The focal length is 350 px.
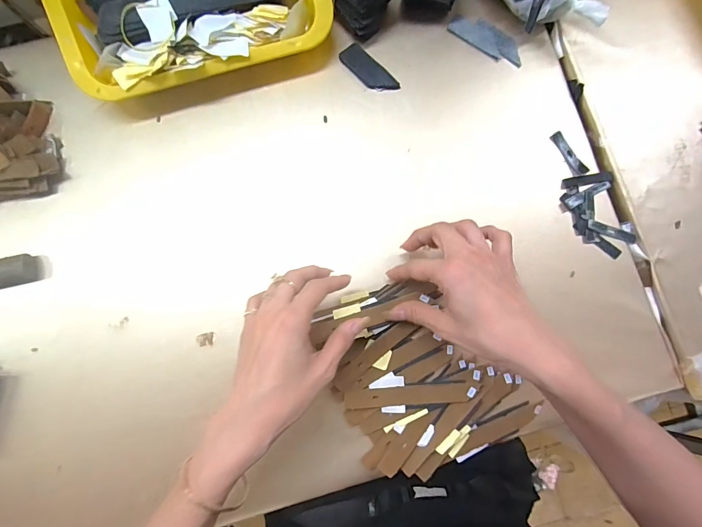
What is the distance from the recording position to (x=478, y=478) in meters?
0.34

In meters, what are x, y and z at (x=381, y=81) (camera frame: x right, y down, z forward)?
(0.033, -0.193, 0.375)

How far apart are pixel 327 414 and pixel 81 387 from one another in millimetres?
236

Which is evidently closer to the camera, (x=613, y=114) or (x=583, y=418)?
(x=583, y=418)

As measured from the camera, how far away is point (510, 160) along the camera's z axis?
0.37 m

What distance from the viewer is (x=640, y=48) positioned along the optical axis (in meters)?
0.38

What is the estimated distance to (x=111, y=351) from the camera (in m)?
0.34

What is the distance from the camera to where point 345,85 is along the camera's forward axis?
376mm

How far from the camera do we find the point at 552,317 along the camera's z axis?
0.35 metres

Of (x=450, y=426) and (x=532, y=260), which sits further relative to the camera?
(x=532, y=260)

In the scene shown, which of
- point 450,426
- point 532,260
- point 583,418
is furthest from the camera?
point 532,260

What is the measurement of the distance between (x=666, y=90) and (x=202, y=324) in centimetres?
54.3

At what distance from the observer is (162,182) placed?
0.36 metres

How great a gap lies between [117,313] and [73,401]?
0.293 ft

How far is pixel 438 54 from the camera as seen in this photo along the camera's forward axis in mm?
383

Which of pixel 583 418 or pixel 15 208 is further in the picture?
pixel 15 208

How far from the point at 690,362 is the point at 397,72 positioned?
0.41 metres

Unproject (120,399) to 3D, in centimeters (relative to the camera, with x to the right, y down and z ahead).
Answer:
(-21.9, 13.0, 33.8)

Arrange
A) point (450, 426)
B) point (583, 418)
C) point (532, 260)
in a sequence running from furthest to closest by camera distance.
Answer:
point (532, 260) > point (450, 426) > point (583, 418)

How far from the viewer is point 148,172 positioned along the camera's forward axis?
1.176ft

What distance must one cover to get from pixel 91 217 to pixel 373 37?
34.6 centimetres

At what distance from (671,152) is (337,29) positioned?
0.37 m

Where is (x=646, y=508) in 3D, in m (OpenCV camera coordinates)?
(0.219, 0.181, 0.262)
